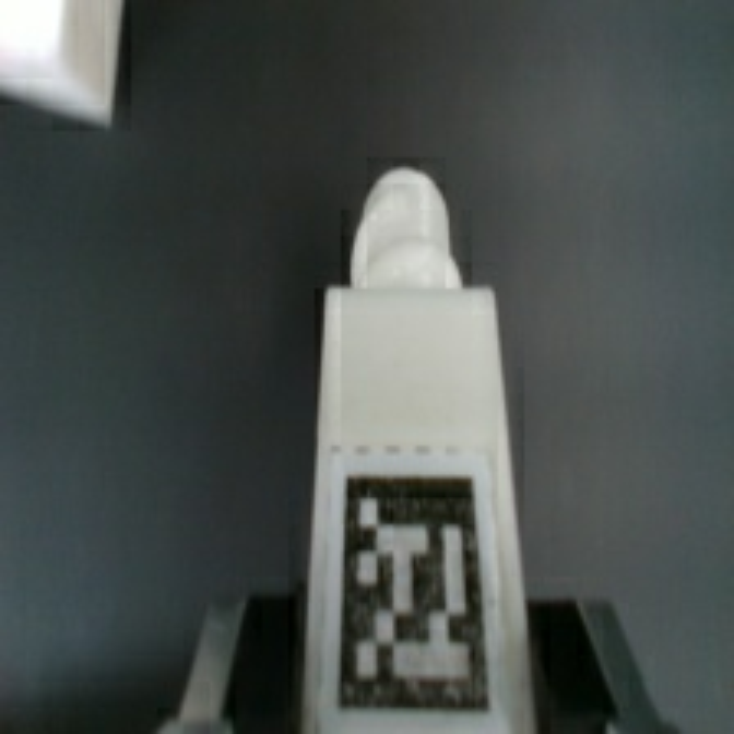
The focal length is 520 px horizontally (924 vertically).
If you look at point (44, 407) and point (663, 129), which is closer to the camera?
point (44, 407)

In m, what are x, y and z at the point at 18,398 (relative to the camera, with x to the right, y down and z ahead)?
(-0.095, 0.006, 0.139)

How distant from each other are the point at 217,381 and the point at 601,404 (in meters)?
0.114

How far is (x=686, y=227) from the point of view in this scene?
0.163 meters

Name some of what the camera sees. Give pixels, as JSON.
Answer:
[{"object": "white leg", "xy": [411, 378]}]

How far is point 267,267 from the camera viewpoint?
14.7 cm

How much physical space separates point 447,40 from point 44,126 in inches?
4.48

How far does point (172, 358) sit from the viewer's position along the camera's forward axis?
5.64 inches

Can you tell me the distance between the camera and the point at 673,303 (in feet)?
0.533

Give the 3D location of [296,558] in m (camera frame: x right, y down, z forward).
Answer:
(-0.021, 0.031, 0.145)

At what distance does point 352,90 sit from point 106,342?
7.9 centimetres

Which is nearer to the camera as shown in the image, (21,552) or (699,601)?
(21,552)

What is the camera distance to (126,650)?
5.52 inches

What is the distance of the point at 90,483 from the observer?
14.0 cm

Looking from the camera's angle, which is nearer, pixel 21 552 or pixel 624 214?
pixel 21 552

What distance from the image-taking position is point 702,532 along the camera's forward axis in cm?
16.2

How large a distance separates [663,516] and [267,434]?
121 millimetres

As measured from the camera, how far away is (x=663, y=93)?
0.534 ft
